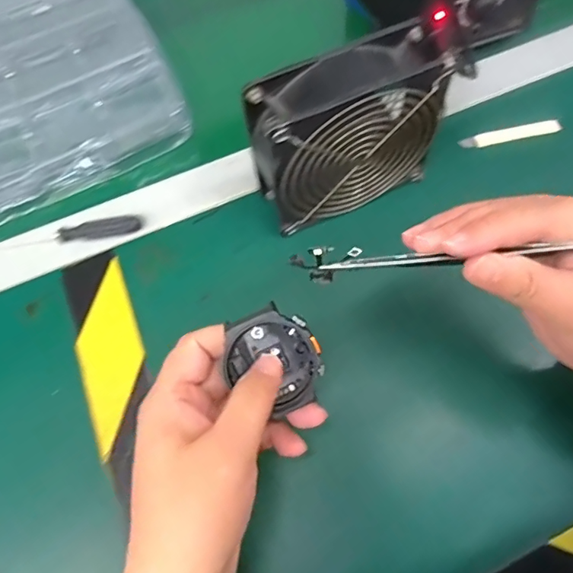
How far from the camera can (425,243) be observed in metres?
0.209

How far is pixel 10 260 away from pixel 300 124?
0.246 metres

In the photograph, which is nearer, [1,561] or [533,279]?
[533,279]

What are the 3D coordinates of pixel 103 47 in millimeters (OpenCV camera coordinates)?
(-164, -216, 419)

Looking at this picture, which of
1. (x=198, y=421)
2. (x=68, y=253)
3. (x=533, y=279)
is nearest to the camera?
(x=533, y=279)

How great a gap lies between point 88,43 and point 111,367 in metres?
0.295

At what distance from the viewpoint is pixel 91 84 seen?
40.9 centimetres

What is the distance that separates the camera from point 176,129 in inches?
15.56

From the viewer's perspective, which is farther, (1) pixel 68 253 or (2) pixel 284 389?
(1) pixel 68 253

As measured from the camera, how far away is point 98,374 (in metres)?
0.328

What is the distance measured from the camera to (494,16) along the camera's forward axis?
389mm

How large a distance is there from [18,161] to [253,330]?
26.5cm

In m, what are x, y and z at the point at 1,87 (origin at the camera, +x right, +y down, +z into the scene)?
(-0.245, -0.173, 0.408)

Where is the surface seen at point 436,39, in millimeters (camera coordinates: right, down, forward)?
(126, -208, 383)

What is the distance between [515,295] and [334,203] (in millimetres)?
160

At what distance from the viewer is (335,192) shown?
1.069 ft

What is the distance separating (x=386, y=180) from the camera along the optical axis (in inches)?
13.36

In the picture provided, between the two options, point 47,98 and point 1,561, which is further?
point 47,98

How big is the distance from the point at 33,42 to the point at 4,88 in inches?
2.26

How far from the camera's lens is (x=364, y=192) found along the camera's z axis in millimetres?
340

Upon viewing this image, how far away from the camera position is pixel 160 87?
1.342 ft

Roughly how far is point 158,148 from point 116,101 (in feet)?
0.196

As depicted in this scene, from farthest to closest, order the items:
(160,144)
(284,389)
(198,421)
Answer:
(160,144) → (284,389) → (198,421)
